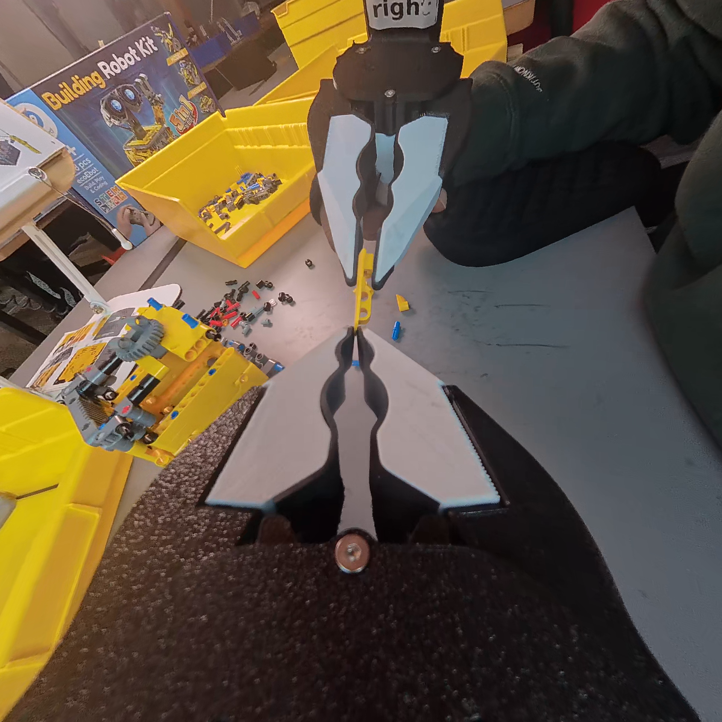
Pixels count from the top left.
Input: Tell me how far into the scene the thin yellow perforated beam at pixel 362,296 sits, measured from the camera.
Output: 15.1cm.
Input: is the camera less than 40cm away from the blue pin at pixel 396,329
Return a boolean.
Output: True
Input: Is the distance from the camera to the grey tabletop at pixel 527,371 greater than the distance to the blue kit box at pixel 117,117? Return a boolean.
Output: False
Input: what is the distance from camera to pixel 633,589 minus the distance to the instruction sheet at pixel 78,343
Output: -27.6cm.
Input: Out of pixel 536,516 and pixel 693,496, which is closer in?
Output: Pixel 536,516.
